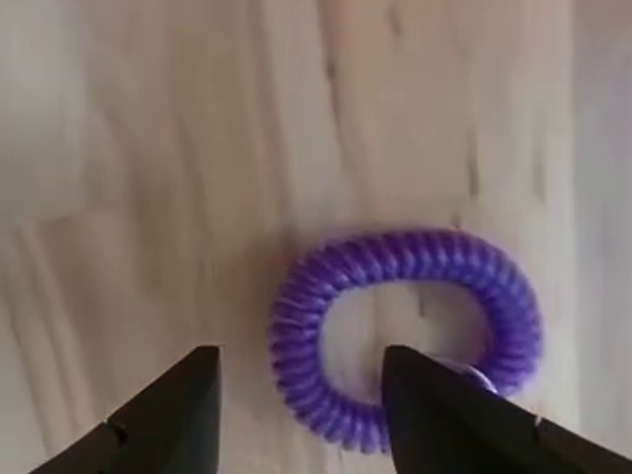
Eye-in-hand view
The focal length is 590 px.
Would lining up on the purple spring keychain mean heading right? Answer yes or no.
yes
Project the fingertip-to-purple spring keychain vector onto the approach axis: how long is it, in centimeters?
1.6
